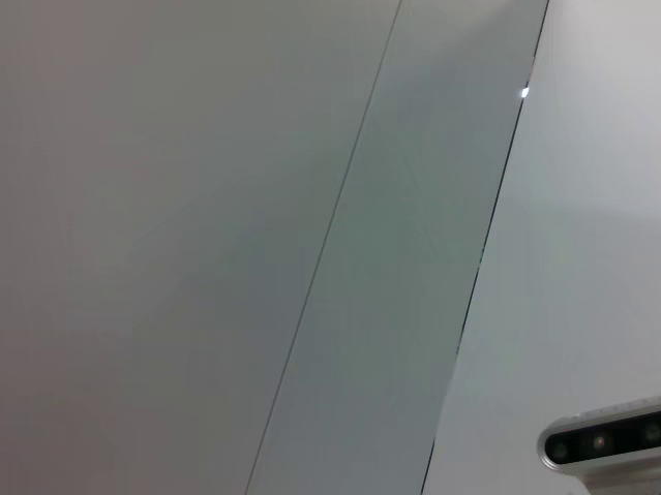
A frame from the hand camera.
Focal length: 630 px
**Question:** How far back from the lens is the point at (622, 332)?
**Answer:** 82.7 cm

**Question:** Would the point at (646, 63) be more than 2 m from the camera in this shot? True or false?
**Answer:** false

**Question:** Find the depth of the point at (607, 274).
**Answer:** 85.6 cm

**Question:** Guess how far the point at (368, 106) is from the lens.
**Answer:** 62.7 cm

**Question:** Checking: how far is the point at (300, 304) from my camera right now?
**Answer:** 58.1 cm

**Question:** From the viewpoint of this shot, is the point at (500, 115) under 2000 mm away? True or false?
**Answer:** true

